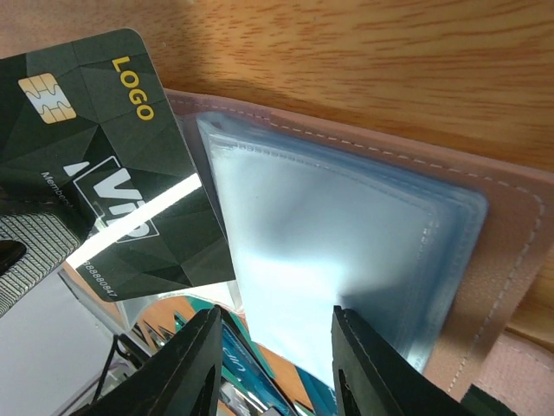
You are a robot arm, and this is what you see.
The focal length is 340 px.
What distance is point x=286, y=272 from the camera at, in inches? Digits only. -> 3.8
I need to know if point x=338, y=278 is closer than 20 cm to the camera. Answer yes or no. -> Yes.
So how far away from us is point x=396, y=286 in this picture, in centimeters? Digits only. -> 7.5
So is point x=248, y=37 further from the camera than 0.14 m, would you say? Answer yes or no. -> No.
